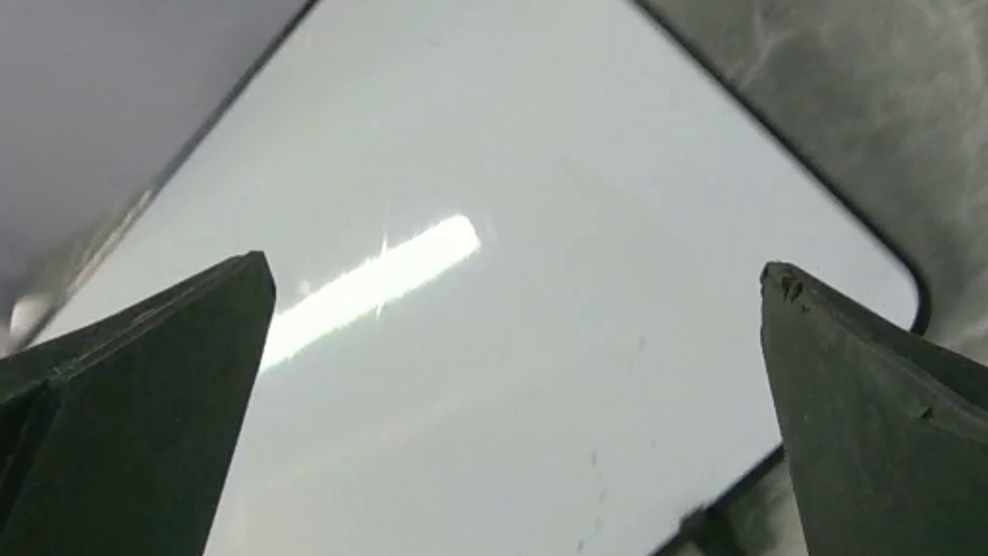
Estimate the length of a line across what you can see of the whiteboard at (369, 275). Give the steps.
Physical size: about 28.8 cm
Opposite edges: (214, 124), (651, 552)
Size in the image = sqrt((651 - 214)^2 + (552 - 124)^2) = 612 px
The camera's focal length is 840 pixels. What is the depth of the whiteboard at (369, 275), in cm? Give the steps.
Depth = focal length * physical size / size in the image = 840 * 28.8 / 612 = 39.5 cm
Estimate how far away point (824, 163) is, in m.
0.425
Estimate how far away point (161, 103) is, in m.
0.751
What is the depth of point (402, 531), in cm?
39.8
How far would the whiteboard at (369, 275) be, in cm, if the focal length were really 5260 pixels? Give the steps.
Depth = focal length * physical size / size in the image = 5260 * 28.8 / 612 = 247.5 cm
